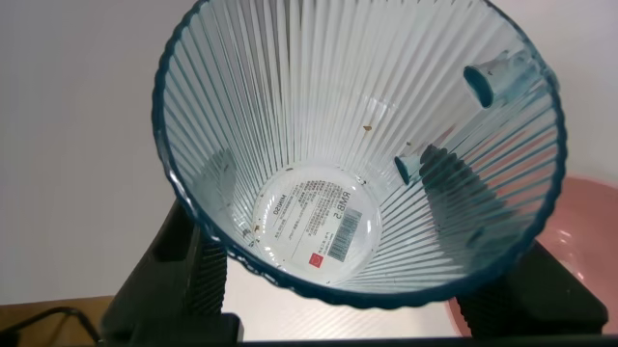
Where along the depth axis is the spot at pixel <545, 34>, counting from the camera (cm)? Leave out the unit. 31.7
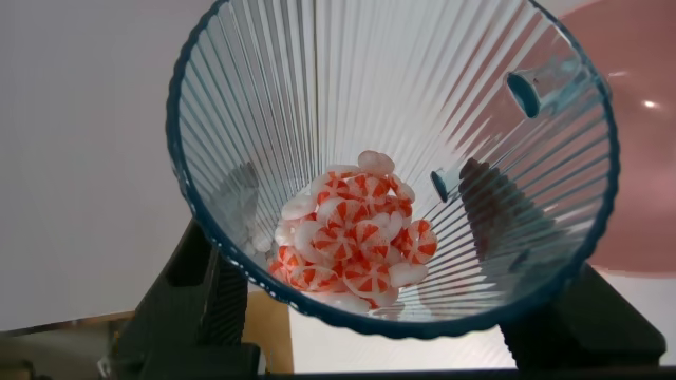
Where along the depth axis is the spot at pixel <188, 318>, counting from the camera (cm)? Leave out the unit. 6.9
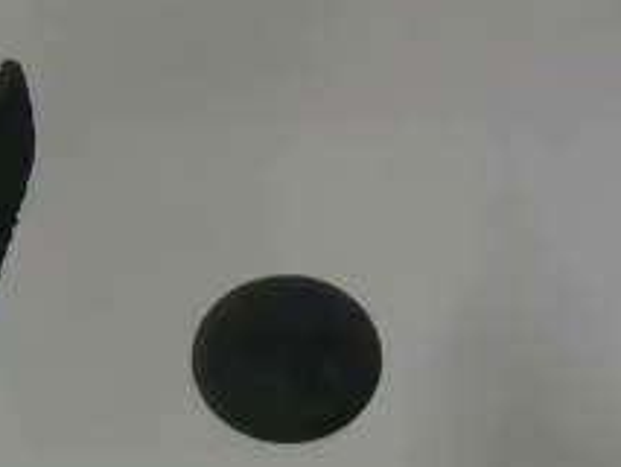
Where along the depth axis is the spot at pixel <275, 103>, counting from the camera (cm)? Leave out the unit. 37.2
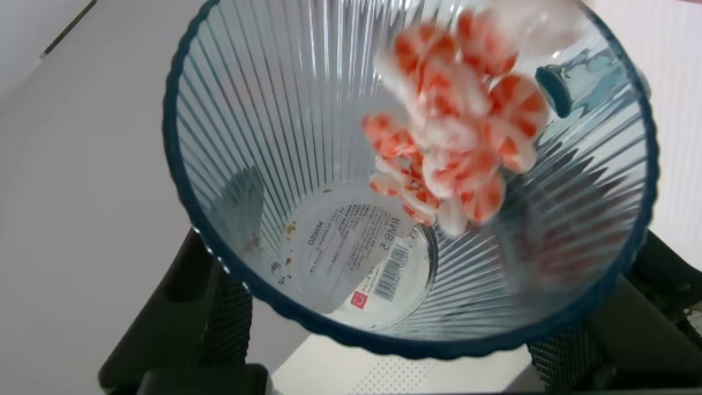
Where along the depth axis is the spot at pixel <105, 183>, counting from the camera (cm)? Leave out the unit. 48.9
